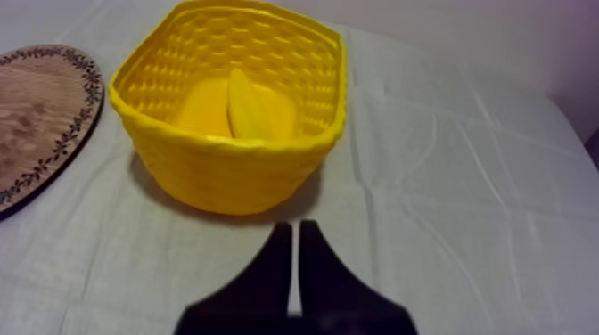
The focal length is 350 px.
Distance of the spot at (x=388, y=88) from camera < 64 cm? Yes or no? yes
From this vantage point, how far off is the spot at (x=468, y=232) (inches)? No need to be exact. 14 in
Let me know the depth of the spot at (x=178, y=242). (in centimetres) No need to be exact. 27 cm
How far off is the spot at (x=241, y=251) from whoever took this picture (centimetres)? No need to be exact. 28 cm
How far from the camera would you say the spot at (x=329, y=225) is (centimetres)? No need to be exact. 31 cm
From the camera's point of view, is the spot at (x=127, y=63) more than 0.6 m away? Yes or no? no
